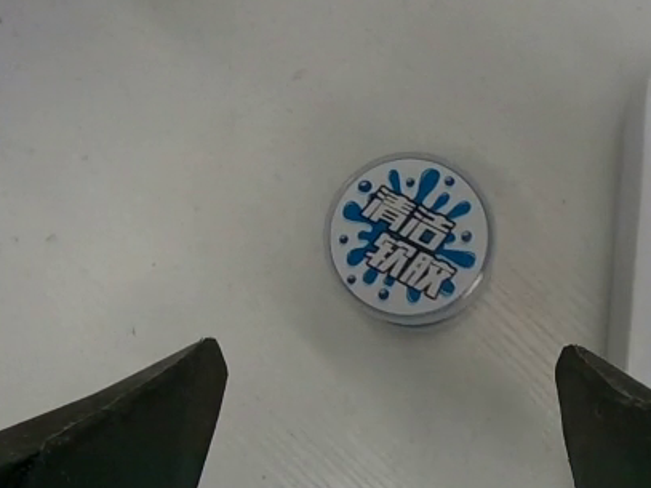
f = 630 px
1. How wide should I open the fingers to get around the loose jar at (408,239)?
roughly 6.2 centimeters
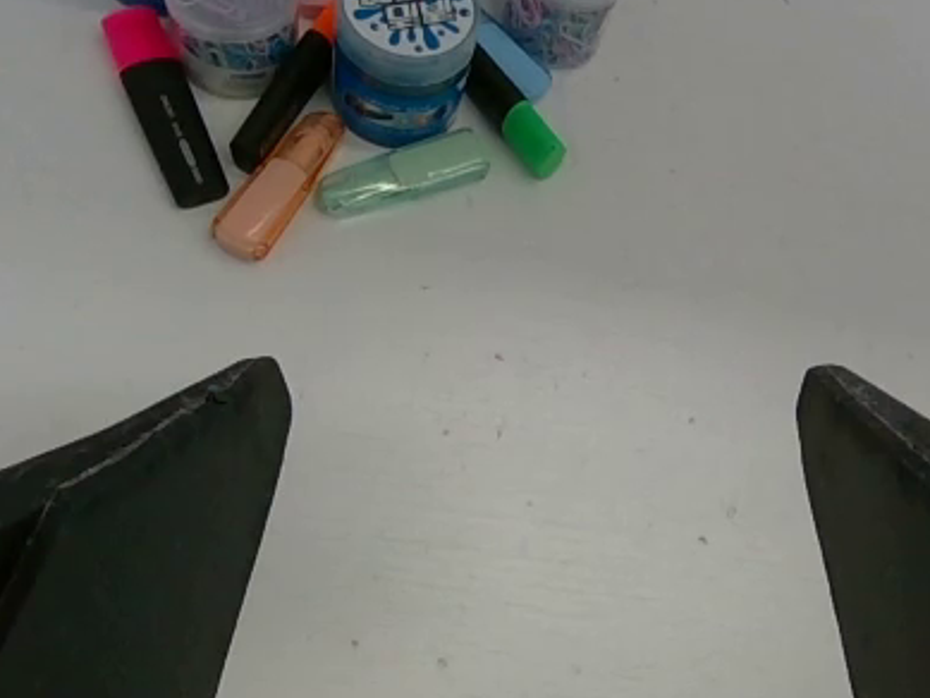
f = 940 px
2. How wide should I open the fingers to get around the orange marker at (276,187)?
roughly 2.6 centimeters
